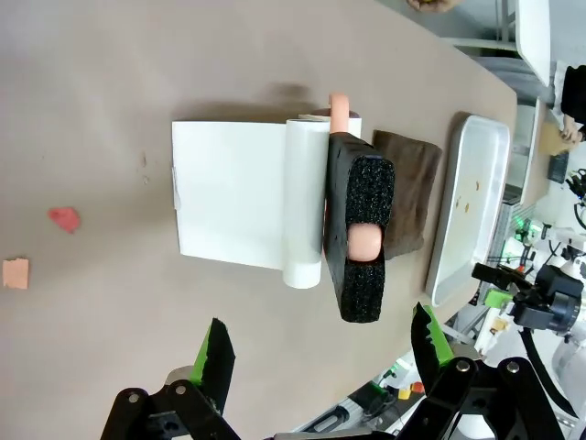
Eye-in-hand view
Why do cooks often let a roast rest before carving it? Resting helps the meat hold on to its juices when it is cut.
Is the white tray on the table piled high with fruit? No, there is no fruit piled in the white tray.
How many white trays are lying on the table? One
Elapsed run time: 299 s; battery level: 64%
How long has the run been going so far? 299 s
What depth does the camera see the spot @ column 370, row 188 at? No need to be exact. Use a full sentence. Relative to the camera, the spot @ column 370, row 188 sits at a depth of 5 inches.
Is the distance from the camera to the spot @ column 233, row 202 smaller than the distance from the camera to the spot at column 364, row 411? Yes
Compare the spot at column 432, row 281 with the spot at column 16, row 265: which one is closer to the camera? Use a full sentence. Of the spot at column 432, row 281 and the spot at column 16, row 265, nearest the camera position is the spot at column 16, row 265.
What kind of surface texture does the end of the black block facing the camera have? Rough and speckled
